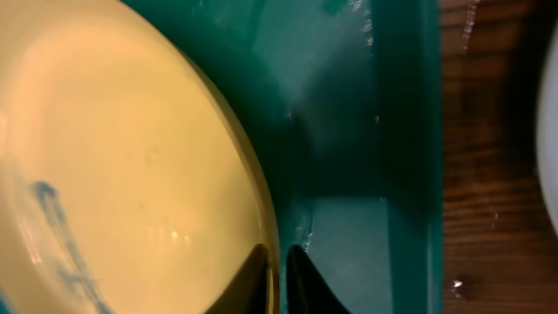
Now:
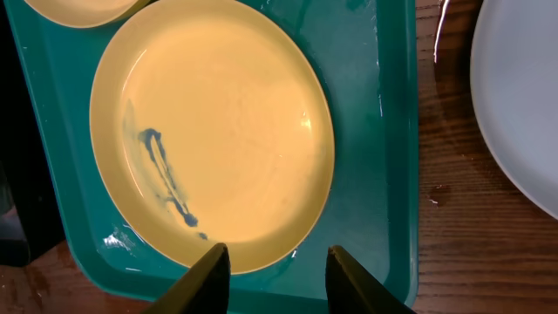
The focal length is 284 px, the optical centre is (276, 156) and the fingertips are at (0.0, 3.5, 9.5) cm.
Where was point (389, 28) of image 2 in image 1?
[394, 36]
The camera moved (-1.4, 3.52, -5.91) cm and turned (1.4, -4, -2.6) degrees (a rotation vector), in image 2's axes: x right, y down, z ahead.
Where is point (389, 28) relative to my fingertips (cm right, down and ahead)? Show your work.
In image 1: (394, 36)
Lens distortion: small
Without the rotation = (394, 36) rotated by (-1.4, 4, 2.6) degrees = (422, 46)
Parallax in x = 422 - 389 = 33 px
Pixels from centre = 422 - 276 = 146 px
Depth = (focal length * move right - pixels from centre * move ahead) / parallax = (284 * (-1.4) - 146 * (-5.91)) / 33 = (-397.6 - (-862.86)) / 33 = 465.26 / 33 = 14.1 cm
Right of the camera = (x - centre x) * depth / focal length = (389 - 276) * 14.1 / 284 = 5.6 cm
Down from the camera = (y - centre y) * depth / focal length = (28 - 156) * 14.1 / 284 = -6.4 cm
From the fingertips = (right, down, depth) - fingertips = (5.6, -6.4, 14.1) - (0.0, 3.5, 9.5) = (5.6, -9.9, 4.6) cm
Would closing now pinch that exact spot? no
